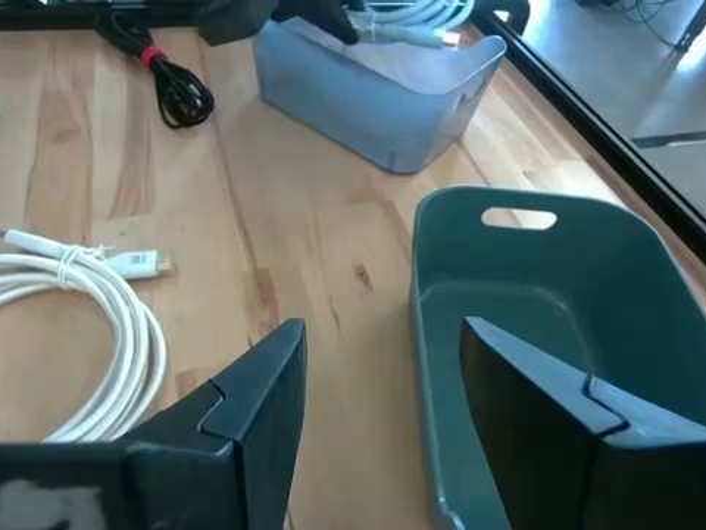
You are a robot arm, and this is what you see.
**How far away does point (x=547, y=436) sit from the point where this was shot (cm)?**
roughly 7.6cm

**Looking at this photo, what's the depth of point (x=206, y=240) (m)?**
roughly 0.331m

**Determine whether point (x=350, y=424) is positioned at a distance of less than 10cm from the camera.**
no

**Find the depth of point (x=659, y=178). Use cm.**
roughly 42.4cm

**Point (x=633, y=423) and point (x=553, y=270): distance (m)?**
roughly 0.274m

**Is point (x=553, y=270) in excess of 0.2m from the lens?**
yes

